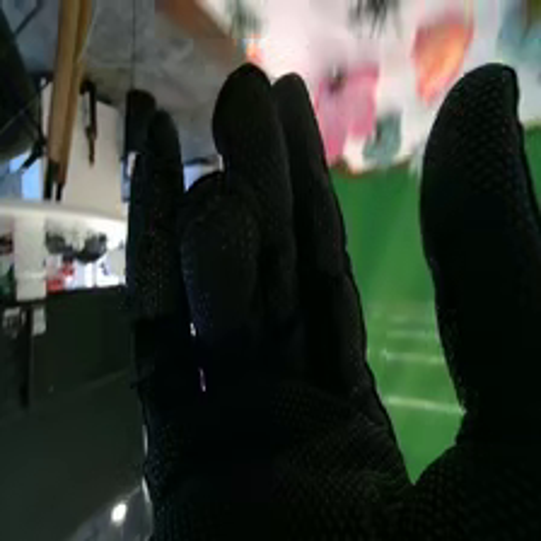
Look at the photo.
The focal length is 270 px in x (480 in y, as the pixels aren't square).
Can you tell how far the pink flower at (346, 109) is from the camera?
Around 22.8cm
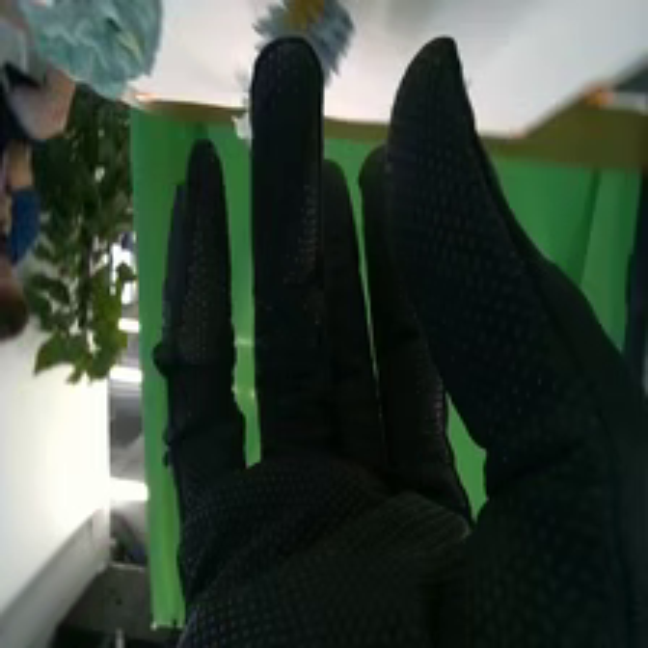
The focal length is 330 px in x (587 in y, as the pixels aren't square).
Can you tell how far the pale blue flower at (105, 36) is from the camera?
Around 11.5cm
